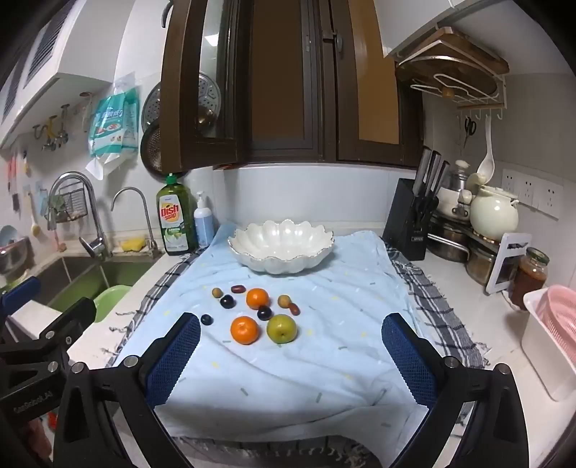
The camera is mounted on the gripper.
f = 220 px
If you moved straight from the lens to each object at the same pace, which trip, to the dish soap bottle located at <176, 226> or the green apple, would be quicker?
[1] the green apple
[2] the dish soap bottle
=> 1
A shout from the camera bounces off each object. Which of the green apple or the dish soap bottle located at <176, 226> sends its echo back slower?
[1] the green apple
[2] the dish soap bottle
=> 2
If the arms must not cross, with one working from the image's left and the other from its right, which object goes to the left arm, the green apple or the knife block located at <403, 234>?
[1] the knife block
[2] the green apple
=> 2
If the image were rotated 90 degrees counterclockwise, would the dish soap bottle located at <176, 226> be below or above the knife block located at <403, 234>?
[1] above
[2] below
=> 2
To shift a digital zoom from framing the dish soap bottle located at <176, 226> to framing the green apple, which horizontal direction must the view pan in the image, left or right?
[1] right
[2] left
=> 1
With a gradient filter shading the lower part of the frame, which of the green apple or the dish soap bottle located at <176, 226> receives heavier shading?
[1] the dish soap bottle
[2] the green apple
=> 2
